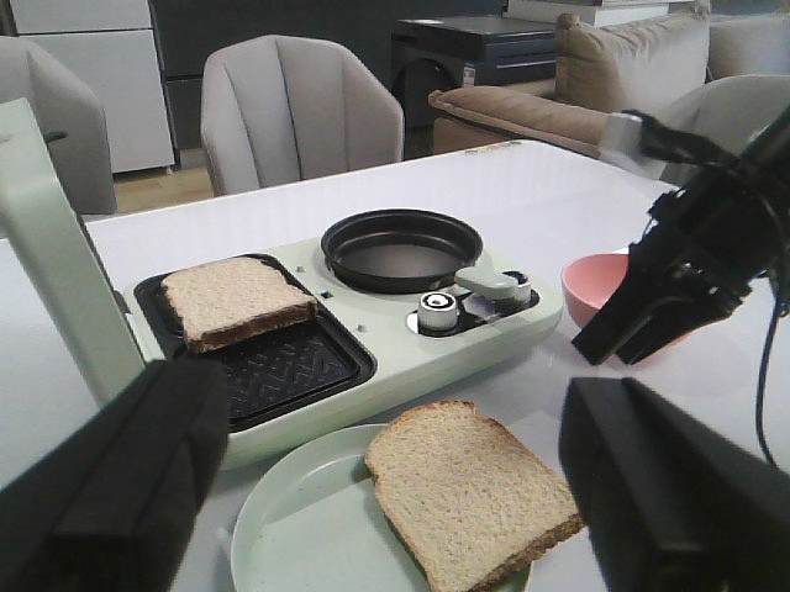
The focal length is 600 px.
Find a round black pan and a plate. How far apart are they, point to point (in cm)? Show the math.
Round black pan: at (403, 247), depth ~ 65.8 cm
Plate: at (296, 529), depth ~ 39.7 cm
Difference across the image ~ 20.6 cm
Depth difference = 65.8 - 39.7 = 26.1 cm
Total distance = sqrt(difference across the image**2 + depth difference**2) = sqrt(20.6**2 + 26.1**2) = 33.3 cm
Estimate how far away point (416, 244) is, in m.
0.665
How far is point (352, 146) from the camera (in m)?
1.477
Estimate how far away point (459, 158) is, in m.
1.111
